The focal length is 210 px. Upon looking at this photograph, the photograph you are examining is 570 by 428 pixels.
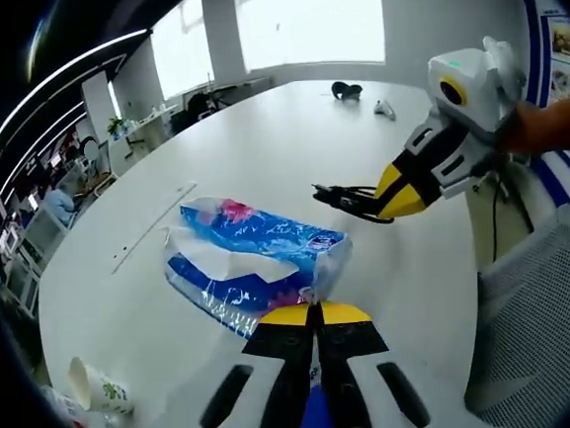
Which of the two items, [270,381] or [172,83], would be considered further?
[172,83]

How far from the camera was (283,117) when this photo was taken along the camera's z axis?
29.26 inches

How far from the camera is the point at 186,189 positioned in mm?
470

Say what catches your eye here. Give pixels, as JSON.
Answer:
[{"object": "tissue pack", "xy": [253, 262]}]

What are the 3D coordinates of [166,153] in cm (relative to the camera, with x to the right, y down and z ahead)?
(-49.4, -24.4, 73.7)

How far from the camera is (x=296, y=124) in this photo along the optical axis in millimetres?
655

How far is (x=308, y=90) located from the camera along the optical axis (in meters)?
1.133

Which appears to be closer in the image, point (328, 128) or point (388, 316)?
point (388, 316)

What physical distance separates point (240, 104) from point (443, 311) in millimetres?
1324

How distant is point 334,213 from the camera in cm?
31.8

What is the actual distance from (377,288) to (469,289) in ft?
0.421

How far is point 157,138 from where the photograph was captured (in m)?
2.819

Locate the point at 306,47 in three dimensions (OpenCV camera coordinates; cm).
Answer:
(18.0, -181.6, 175.3)

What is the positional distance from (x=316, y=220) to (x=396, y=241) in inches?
4.81

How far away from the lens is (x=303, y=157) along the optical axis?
468mm

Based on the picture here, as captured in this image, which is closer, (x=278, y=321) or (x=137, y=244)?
(x=278, y=321)

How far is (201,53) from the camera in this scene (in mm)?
2321

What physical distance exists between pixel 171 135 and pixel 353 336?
9.787 feet
